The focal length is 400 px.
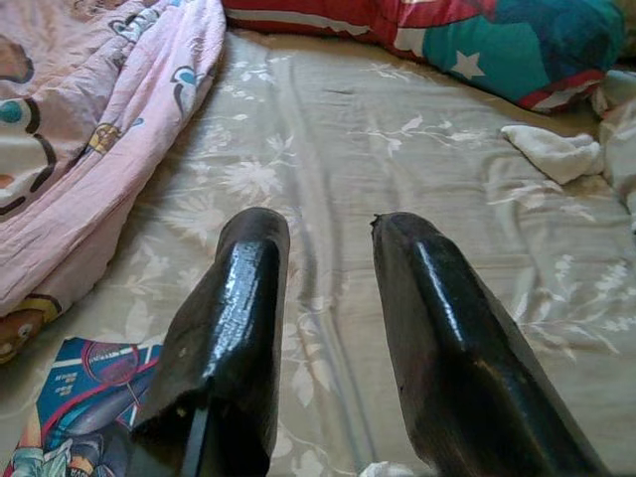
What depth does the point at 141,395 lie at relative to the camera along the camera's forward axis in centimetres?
34.6

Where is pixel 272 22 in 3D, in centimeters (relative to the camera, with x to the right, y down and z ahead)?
(-10.6, -49.6, 91.5)

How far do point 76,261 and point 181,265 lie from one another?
0.10m

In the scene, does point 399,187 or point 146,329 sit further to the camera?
point 399,187

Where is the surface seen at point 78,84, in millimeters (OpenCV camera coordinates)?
(-345, -219, 570)

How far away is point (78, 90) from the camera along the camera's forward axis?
21.85 inches

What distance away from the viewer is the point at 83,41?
2.448 ft

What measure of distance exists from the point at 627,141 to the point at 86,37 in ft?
3.22

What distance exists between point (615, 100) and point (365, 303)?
687 mm

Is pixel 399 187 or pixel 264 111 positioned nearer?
pixel 399 187

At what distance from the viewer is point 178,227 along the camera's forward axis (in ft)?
1.61

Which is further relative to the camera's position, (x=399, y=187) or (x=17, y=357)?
(x=399, y=187)

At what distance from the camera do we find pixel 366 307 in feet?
1.46

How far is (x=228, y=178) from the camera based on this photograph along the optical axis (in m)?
0.56

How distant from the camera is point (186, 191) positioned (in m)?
0.54

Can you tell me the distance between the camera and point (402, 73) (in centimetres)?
84.6

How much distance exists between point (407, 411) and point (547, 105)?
850mm

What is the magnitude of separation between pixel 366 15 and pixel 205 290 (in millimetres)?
949

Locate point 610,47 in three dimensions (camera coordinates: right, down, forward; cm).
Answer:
(51.0, -33.3, 69.6)

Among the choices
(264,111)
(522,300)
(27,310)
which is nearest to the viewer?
(27,310)

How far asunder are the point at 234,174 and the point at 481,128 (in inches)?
18.35

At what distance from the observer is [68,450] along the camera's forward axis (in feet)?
1.01

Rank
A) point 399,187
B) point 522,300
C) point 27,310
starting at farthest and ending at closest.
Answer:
1. point 399,187
2. point 522,300
3. point 27,310
